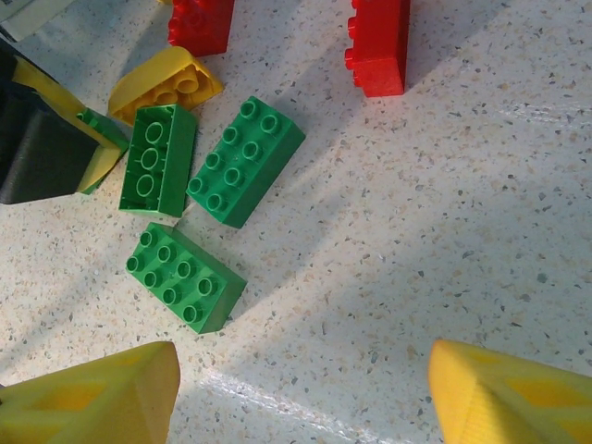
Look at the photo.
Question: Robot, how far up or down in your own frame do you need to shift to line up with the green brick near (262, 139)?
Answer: 3.0 cm up

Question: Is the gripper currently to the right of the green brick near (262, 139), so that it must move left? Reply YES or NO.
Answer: YES

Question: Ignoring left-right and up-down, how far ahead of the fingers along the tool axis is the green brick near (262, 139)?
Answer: 11.7 cm

